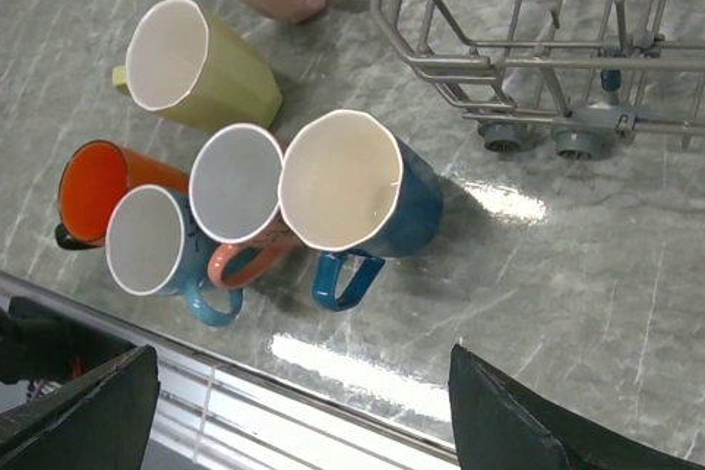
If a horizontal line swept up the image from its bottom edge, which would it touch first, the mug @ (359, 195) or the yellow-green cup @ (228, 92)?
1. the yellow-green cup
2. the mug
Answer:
2
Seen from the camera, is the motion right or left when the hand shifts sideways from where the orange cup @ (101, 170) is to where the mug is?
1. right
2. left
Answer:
1
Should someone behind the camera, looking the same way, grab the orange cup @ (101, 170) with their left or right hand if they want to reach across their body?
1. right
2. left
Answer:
1
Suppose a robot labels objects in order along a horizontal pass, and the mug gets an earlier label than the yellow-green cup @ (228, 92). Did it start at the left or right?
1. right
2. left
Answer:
1
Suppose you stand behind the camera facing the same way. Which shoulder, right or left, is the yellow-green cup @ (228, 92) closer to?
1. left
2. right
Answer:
1
